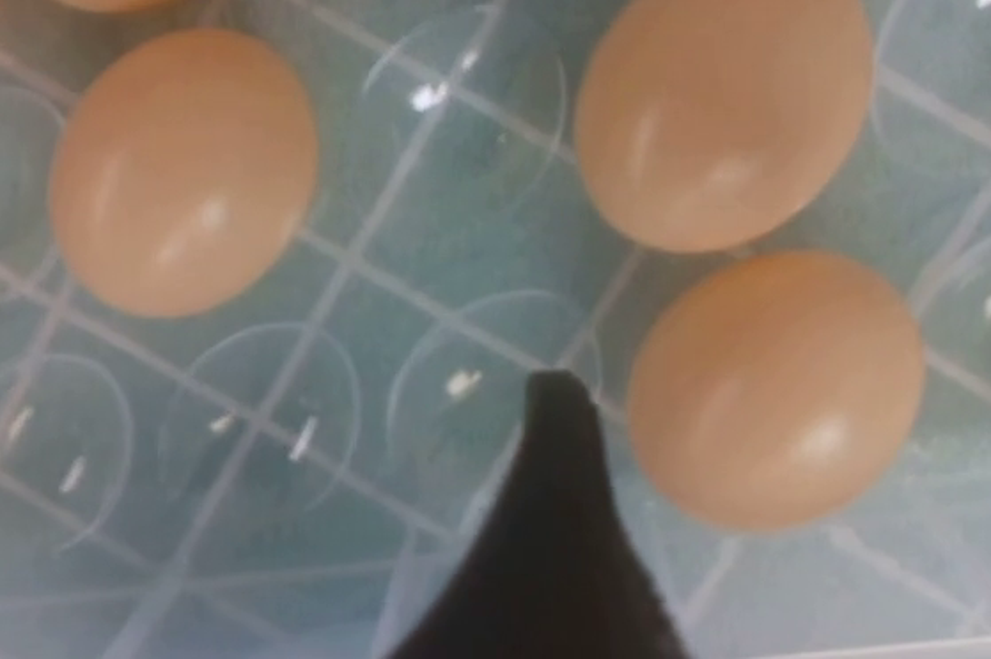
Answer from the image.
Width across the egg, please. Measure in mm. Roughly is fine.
About 49 millimetres across.

